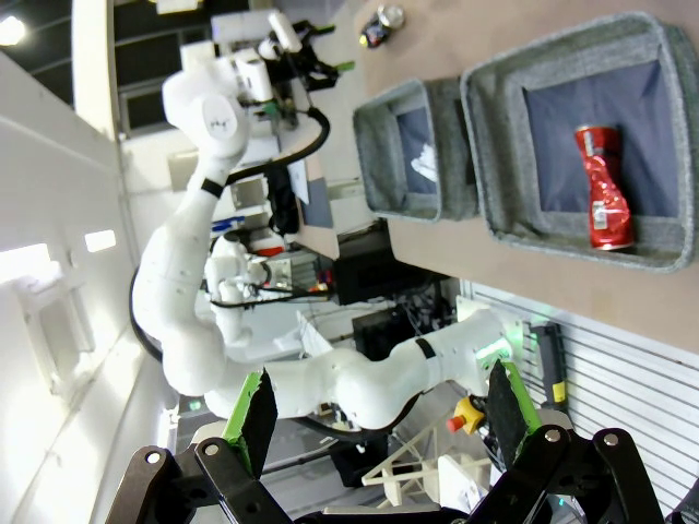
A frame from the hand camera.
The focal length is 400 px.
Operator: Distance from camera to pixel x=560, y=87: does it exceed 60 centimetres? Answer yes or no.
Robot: no
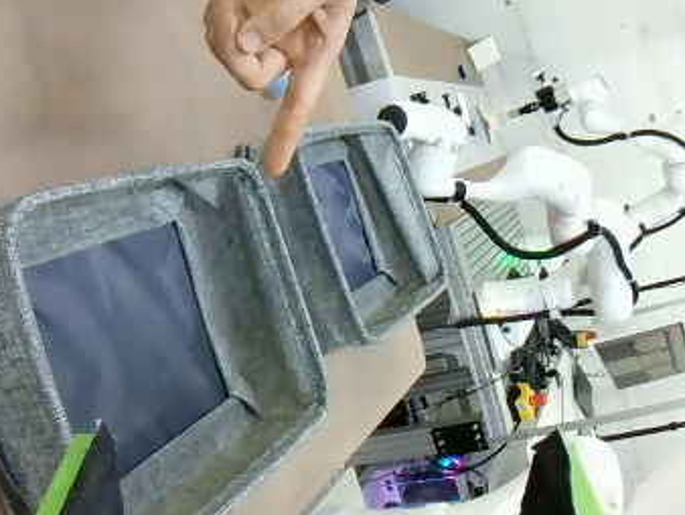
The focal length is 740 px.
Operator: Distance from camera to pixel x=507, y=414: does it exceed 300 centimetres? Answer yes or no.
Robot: no
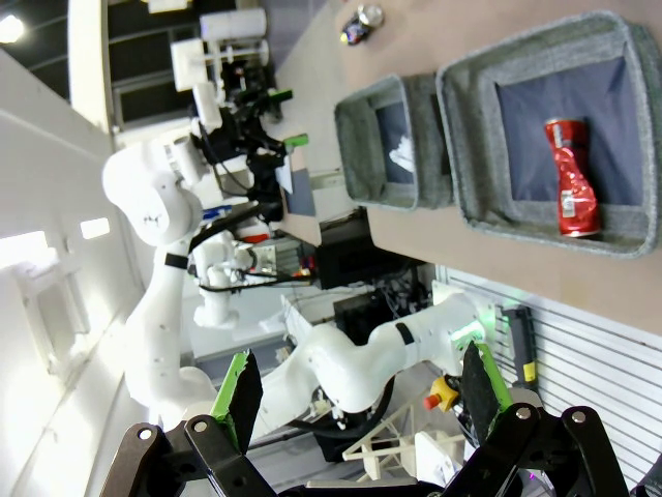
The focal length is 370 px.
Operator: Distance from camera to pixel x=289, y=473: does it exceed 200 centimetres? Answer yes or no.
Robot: yes
